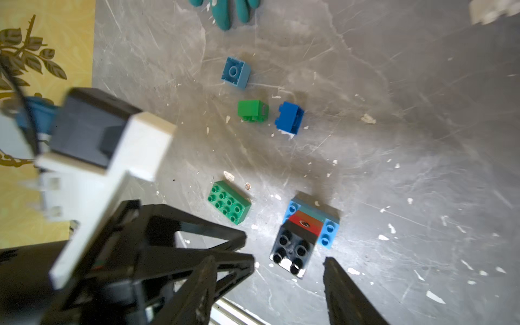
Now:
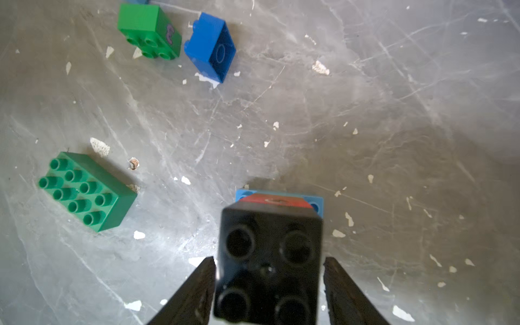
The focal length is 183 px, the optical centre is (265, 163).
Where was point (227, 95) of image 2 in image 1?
[300, 143]
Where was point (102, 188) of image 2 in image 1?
[236, 202]
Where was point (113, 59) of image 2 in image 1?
[230, 123]
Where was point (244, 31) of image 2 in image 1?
[309, 96]
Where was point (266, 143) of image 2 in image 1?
[328, 174]
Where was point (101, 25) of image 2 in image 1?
[222, 103]
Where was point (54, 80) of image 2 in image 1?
[202, 139]
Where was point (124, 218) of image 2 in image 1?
[245, 217]
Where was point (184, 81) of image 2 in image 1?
[272, 135]
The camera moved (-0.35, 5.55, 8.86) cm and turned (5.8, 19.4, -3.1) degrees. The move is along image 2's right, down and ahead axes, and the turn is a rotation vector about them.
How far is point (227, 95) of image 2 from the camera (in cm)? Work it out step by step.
In image 1: (300, 143)
Lens distortion: small
With the camera's turn undone = (300, 143) rotated by (-5.8, -19.4, 3.1) degrees = (238, 162)
Parallax in y = 162 - 95 = 67 px
Pixels from centre = 162 - 163 = -1 px
Depth = (focal length * move down - pixels from centre * move ahead) / parallax = (183 * 5.55 - (-1) * 8.86) / 67 = (1015.65 - (-8.86)) / 67 = 1024.51 / 67 = 15.3 cm
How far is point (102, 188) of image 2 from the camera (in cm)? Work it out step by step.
In image 1: (236, 202)
Lens distortion: small
With the camera's turn undone = (236, 202) rotated by (-5.8, -19.4, 3.1) degrees = (161, 225)
Parallax in x = 161 - 102 = 59 px
Pixels from centre = 161 - 265 = -104 px
Depth = (focal length * move right - pixels from centre * move ahead) / parallax = (183 * (-0.35) - (-104) * 8.86) / 59 = (-64.05 - (-921.44)) / 59 = 857.39 / 59 = 14.5 cm
